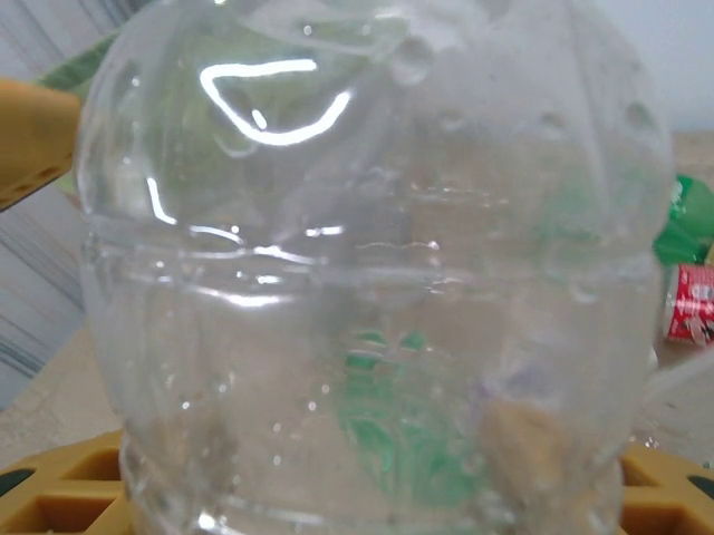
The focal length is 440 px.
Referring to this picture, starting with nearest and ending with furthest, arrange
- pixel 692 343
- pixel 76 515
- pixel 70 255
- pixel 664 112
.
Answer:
pixel 76 515
pixel 692 343
pixel 664 112
pixel 70 255

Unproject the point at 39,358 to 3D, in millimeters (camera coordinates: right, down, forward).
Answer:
(-469, 140, 649)

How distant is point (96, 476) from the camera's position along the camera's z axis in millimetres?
64

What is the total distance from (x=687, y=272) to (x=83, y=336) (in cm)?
69.7

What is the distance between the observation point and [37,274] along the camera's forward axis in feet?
2.07

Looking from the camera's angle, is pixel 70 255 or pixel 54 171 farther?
pixel 70 255

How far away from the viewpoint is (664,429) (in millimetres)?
323

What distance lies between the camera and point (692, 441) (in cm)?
31.3

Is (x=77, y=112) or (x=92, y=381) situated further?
(x=92, y=381)

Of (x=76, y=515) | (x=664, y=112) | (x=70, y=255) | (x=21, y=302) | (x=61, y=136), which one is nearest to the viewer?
(x=76, y=515)

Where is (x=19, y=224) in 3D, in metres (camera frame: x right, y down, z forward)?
(-0.464, -0.056, 0.604)

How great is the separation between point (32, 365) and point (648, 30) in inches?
35.81

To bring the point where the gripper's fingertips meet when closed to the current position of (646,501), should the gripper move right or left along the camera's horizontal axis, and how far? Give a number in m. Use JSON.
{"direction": "right", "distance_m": 0.037}

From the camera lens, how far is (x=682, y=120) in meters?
0.53

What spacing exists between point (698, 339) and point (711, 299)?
0.113ft

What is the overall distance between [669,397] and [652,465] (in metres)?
0.34

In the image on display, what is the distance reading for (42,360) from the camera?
2.145 feet

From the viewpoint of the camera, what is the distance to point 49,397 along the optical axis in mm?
545

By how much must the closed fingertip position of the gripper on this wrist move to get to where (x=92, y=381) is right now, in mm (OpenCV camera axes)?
(-326, 111, 446)

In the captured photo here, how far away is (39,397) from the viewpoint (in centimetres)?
55.1

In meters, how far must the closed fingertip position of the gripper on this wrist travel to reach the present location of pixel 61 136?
0.15

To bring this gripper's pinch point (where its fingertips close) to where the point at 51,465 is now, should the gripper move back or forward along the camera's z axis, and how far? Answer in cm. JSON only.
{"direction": "back", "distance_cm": 2.9}

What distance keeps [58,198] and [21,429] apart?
31.9 cm

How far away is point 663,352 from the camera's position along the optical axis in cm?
36.1

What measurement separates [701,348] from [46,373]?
0.72 meters

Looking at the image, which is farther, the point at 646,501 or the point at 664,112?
the point at 664,112

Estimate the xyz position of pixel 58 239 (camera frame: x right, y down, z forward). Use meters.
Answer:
(-0.440, -0.038, 0.648)
